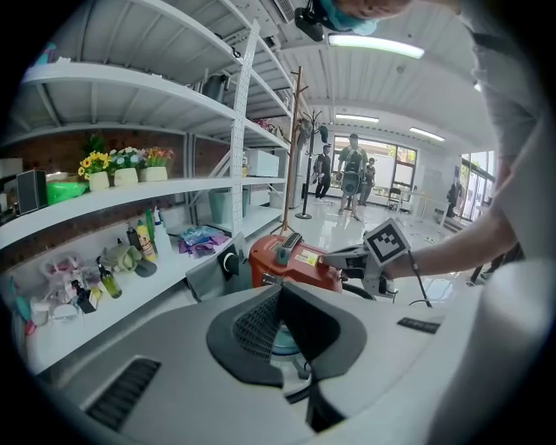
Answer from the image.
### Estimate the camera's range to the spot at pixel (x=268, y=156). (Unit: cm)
around 127.6 cm

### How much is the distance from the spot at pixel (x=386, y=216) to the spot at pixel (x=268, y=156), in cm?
around 326.2 cm

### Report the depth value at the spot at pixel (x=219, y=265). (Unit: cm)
around 36.0 cm

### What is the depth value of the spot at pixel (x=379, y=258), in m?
around 0.196 m

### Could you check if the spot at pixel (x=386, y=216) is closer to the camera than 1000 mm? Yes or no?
no

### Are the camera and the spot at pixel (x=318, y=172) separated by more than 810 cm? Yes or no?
no

